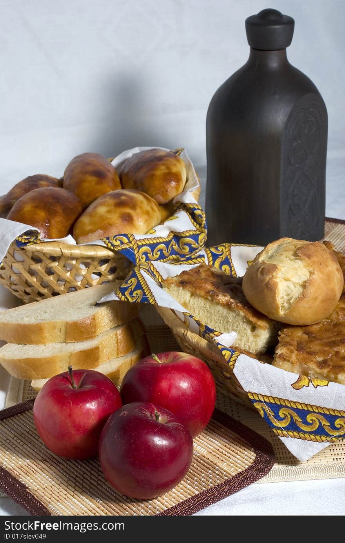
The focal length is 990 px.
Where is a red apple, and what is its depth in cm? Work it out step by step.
Pixel: (144, 451)
Endpoints: (133, 403), (154, 497)
Apparent span = sqrt((154 - 133)^2 + (497 - 403)^2) = 96 px
True span: about 6.8 cm
Depth = focal length * true span / apparent span = 990 * 6.8 / 96 = 70.1 cm
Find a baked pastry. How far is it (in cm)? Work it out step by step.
Pixel: (222, 306)
Endpoints: (176, 276), (275, 343)
Apparent span = sqrt((275 - 176)^2 + (343 - 276)^2) = 120 px
True span: about 9.9 cm
Depth = focal length * true span / apparent span = 990 * 9.9 / 120 = 81.7 cm
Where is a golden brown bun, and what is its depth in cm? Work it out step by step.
Pixel: (117, 216)
Endpoints: (73, 229), (158, 205)
Apparent span = sqrt((158 - 73)^2 + (229 - 205)^2) = 88 px
True span: about 8.3 cm
Depth = focal length * true span / apparent span = 990 * 8.3 / 88 = 93.4 cm
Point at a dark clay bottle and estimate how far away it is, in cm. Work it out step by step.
Pixel: (266, 144)
Endpoints: (261, 244), (273, 9)
Apparent span = sqrt((273 - 261)^2 + (244 - 9)^2) = 235 px
True span: about 23.3 cm
Depth = focal length * true span / apparent span = 990 * 23.3 / 235 = 98.2 cm
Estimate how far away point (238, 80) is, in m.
0.98
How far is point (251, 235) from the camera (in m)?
1.01
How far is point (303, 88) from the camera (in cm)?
97.2
